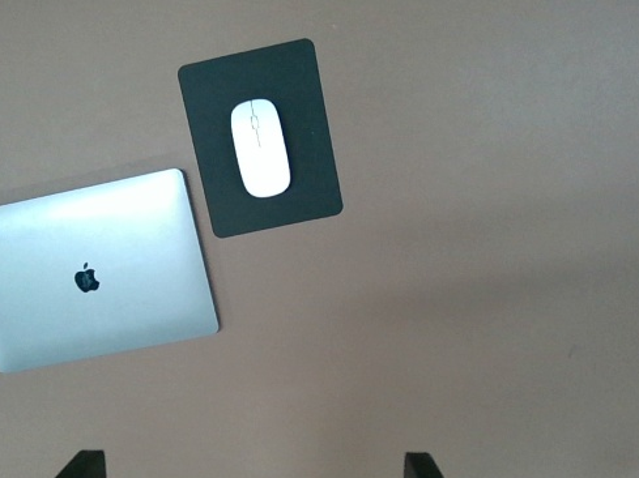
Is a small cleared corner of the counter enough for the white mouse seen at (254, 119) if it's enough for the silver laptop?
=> Yes.
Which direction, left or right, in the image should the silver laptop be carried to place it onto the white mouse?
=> Right.
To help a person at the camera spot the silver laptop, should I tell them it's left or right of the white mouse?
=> Left.
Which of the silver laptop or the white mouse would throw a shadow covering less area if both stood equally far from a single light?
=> The white mouse.
